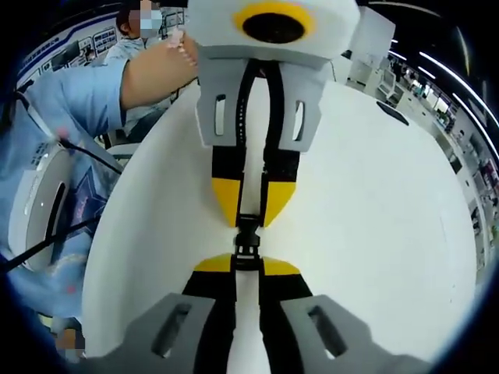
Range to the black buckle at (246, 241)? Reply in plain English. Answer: The black buckle at (246, 241) sits 137 mm from the camera.
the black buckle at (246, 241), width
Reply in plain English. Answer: The estimated width of the black buckle at (246, 241) is 22 mm.
